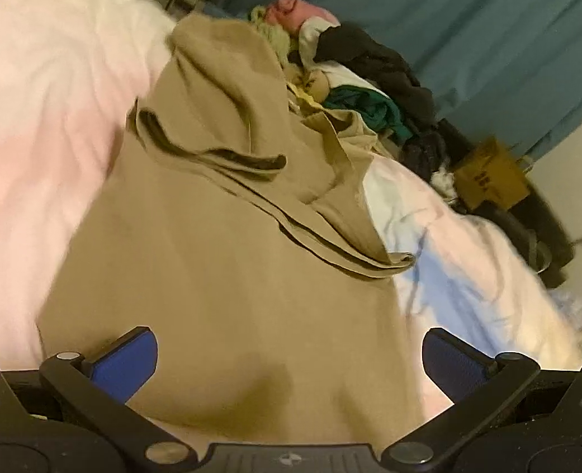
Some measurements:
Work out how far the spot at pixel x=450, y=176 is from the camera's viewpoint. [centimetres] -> About 151.9 cm
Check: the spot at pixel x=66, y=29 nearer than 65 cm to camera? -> Yep
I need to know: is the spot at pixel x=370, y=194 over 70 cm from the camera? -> Nope
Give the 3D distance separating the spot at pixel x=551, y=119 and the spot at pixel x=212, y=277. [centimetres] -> About 204.4 cm
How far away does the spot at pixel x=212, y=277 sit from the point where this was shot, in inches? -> About 9.3 in
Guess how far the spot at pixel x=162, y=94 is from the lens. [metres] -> About 0.304 m
